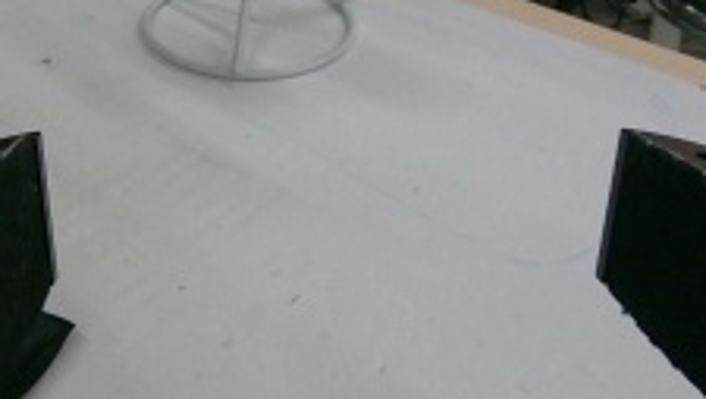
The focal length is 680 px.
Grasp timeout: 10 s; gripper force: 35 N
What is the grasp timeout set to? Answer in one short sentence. The grasp timeout is 10 s.
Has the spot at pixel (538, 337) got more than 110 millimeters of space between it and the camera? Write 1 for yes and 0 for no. 1
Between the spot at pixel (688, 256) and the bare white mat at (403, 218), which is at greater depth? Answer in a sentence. From the camera's viewpoint, the farther of the spot at pixel (688, 256) and the bare white mat at (403, 218) is the bare white mat at (403, 218).
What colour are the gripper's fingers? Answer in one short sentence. The gripper's fingers are black.
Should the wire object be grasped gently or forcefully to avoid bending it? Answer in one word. Gently
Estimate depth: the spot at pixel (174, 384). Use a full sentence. The camera's distance to the spot at pixel (174, 384) comes out to 235 millimeters.
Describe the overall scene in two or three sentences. Two dark gripper fingers reach in from the left and right over a pale, mostly empty surface with a few specks and faint marks. A round wire frame stands near the top edge, cut off by the picture. A light tan border runs across the upper right corner, with dark, blurry clutter beyond it.
